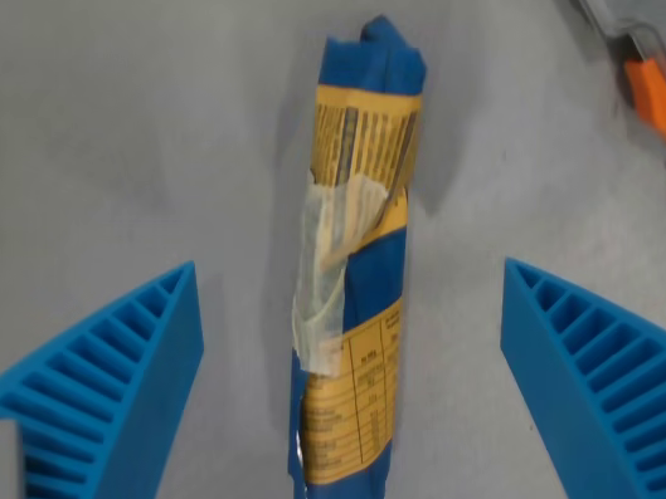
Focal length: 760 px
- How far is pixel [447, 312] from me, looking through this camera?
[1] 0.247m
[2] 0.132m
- 1
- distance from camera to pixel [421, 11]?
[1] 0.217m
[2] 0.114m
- 1
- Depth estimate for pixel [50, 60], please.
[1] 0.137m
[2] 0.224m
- 2
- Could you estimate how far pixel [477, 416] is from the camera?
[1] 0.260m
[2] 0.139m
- 1
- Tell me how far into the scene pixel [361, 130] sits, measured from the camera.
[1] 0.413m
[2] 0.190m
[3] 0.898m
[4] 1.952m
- 2
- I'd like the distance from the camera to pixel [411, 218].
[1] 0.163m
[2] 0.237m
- 2
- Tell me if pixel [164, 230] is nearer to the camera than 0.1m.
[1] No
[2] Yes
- 1
